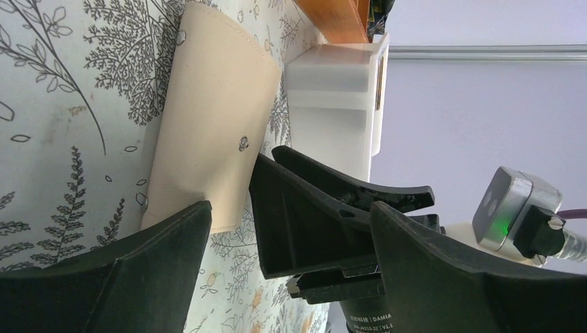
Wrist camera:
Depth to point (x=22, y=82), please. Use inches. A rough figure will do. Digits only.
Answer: 3
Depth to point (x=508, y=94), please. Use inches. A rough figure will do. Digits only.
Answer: 28
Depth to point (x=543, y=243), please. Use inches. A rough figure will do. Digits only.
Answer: 6
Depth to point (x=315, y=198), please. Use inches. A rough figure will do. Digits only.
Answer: 7
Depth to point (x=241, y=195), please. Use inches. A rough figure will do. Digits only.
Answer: 7
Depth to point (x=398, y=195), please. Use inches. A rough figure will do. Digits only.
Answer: 8
